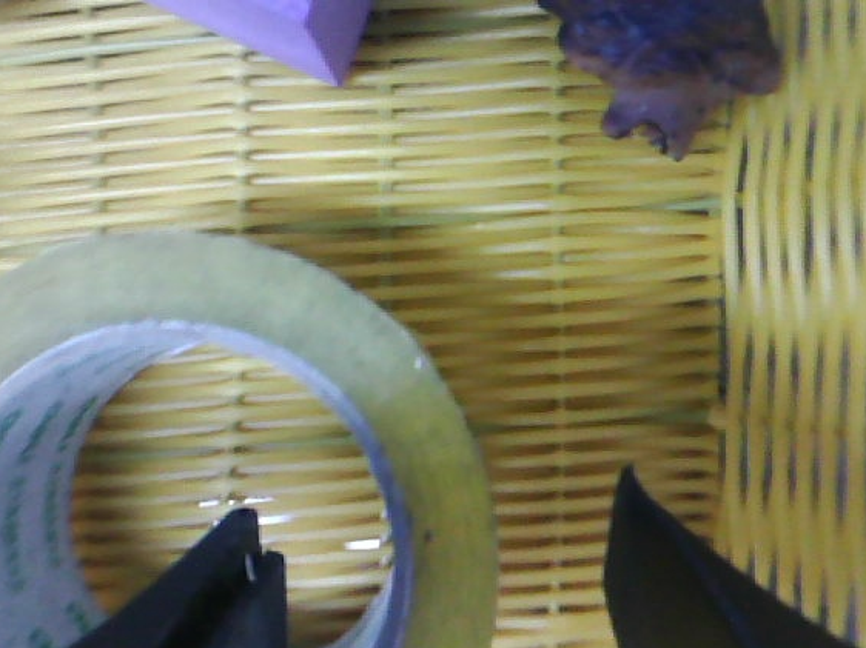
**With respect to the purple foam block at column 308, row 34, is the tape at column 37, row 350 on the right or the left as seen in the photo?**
left

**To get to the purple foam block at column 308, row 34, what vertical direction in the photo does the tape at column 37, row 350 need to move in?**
up

